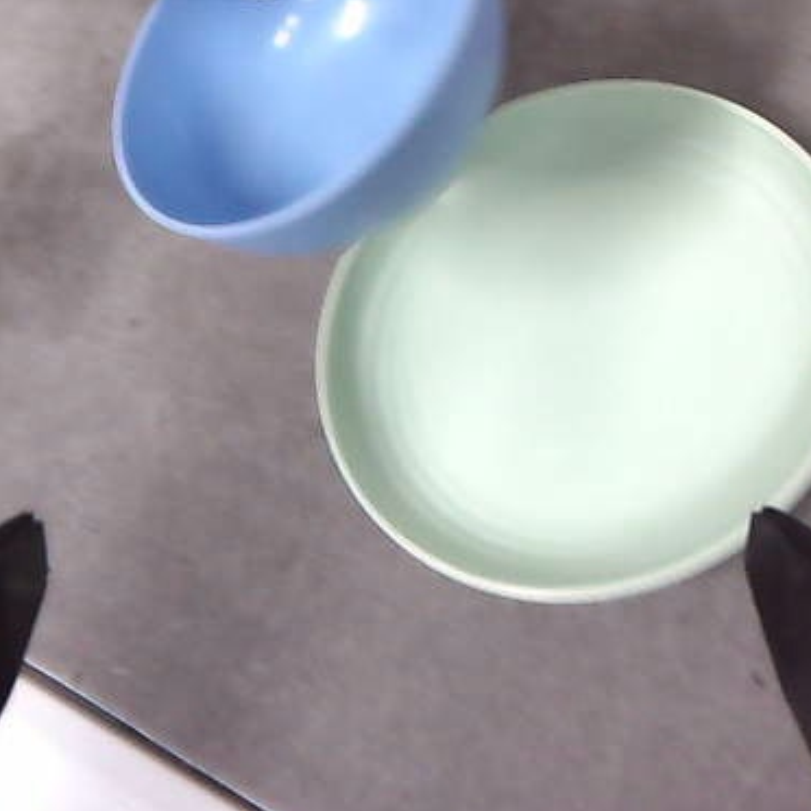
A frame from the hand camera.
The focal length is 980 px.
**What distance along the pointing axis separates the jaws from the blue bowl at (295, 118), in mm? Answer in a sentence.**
The approach depth from the fingertips to the blue bowl at (295, 118) is about 271 millimeters.

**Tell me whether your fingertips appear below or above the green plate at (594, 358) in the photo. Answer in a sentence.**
In the photo, the fingertips are below the green plate at (594, 358).

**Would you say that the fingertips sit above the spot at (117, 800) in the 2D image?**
Yes.

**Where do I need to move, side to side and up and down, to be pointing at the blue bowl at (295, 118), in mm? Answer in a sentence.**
To face the blue bowl at (295, 118) head-on, the hand should translate 39 millimeters left and 4 millimeters up.

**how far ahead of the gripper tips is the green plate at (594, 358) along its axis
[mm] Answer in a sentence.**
The axial distance from the jaws to the green plate at (594, 358) is 230 millimeters.

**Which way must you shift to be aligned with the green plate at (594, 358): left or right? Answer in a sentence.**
For alignment with the green plate at (594, 358), the direction of travel is right.

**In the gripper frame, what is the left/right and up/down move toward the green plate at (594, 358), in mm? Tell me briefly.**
It's 73 millimeters right and 78 millimeters down.

